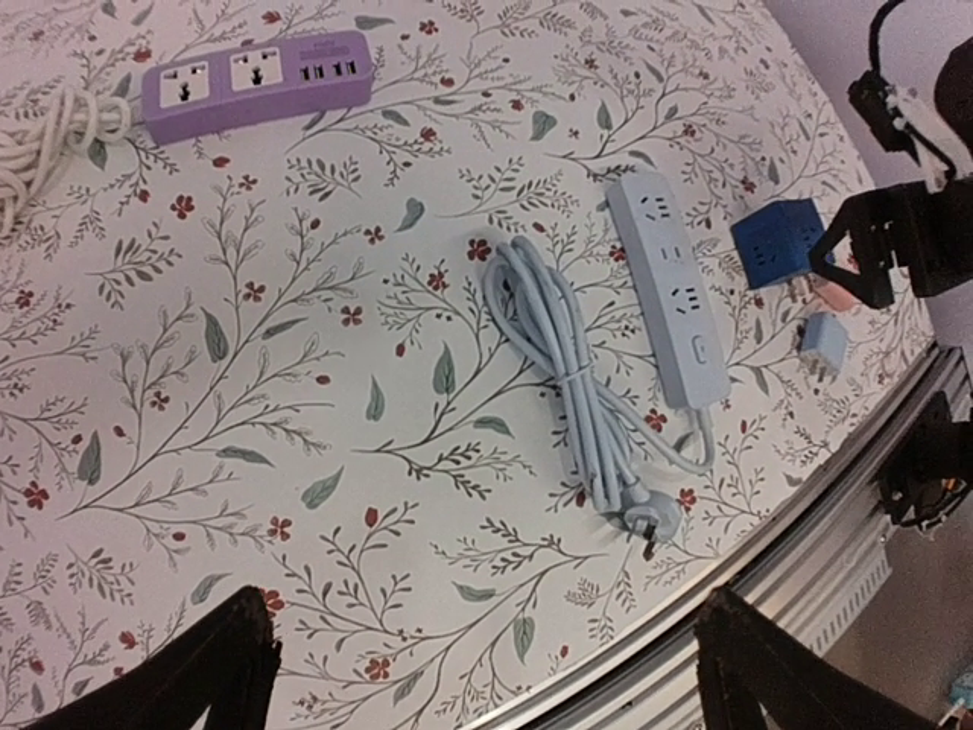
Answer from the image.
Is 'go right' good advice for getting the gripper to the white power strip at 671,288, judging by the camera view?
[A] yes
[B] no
[A] yes

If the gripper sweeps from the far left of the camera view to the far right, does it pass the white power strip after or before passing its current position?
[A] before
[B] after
[B] after

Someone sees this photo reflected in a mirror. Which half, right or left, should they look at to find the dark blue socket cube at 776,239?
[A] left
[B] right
[A] left

